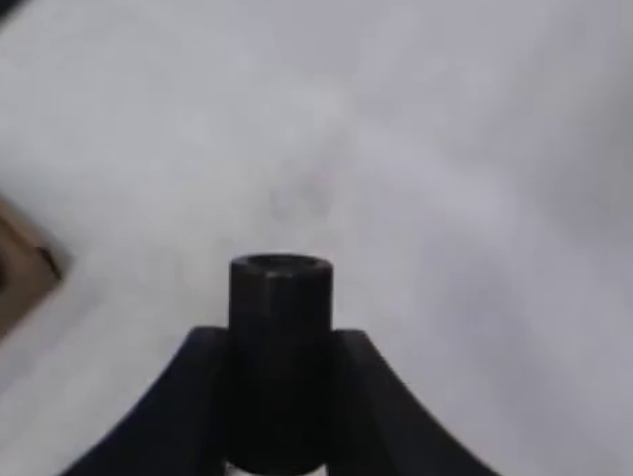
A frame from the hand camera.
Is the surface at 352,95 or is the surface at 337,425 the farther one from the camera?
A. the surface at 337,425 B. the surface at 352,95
B. the surface at 352,95
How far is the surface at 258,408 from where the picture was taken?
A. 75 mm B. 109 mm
B. 109 mm
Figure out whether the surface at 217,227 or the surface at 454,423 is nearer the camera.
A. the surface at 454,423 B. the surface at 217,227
A. the surface at 454,423
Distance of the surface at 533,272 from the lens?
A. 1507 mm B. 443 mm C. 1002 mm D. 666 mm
B. 443 mm
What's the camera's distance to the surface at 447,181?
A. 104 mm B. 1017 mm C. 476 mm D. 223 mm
C. 476 mm
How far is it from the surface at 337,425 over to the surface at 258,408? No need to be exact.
13 mm
